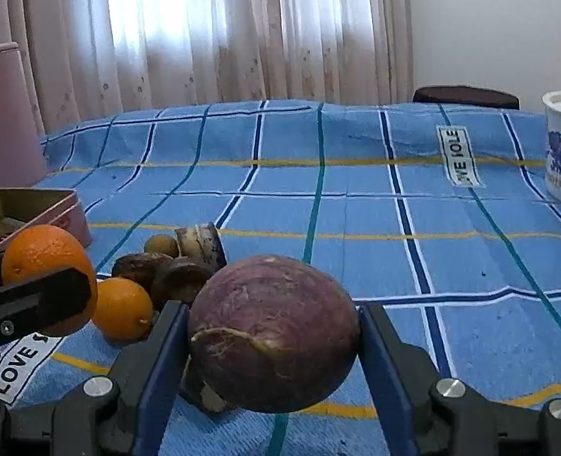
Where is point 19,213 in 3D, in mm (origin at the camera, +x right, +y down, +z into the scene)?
(-269, -12, 346)

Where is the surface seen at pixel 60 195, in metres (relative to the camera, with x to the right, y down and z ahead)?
(-0.196, -0.027, 0.314)

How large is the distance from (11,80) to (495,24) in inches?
96.94

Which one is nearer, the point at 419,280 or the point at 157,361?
the point at 157,361

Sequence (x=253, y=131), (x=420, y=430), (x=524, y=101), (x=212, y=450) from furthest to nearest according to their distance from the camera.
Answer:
(x=524, y=101)
(x=253, y=131)
(x=212, y=450)
(x=420, y=430)

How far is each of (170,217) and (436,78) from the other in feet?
8.012

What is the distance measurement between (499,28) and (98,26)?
7.132ft

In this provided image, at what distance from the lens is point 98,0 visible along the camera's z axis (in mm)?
969

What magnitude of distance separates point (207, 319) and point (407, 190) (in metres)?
0.305

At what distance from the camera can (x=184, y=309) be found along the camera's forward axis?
0.113 m

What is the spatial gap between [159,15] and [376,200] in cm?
120.8

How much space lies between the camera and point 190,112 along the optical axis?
516mm

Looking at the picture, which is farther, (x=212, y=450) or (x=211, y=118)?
(x=211, y=118)

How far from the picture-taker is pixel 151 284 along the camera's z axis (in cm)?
22.1

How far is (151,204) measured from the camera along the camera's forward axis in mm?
384

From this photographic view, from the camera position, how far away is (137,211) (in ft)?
1.204

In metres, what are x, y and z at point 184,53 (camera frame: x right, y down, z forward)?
(-0.339, -0.611, 1.271)

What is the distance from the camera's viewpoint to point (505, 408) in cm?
7.1

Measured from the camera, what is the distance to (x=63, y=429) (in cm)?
6.1

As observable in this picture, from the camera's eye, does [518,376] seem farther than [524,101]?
No

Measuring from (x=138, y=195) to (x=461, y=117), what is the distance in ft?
1.242

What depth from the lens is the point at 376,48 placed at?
6.644 ft

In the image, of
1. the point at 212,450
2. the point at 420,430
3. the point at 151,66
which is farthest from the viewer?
the point at 151,66
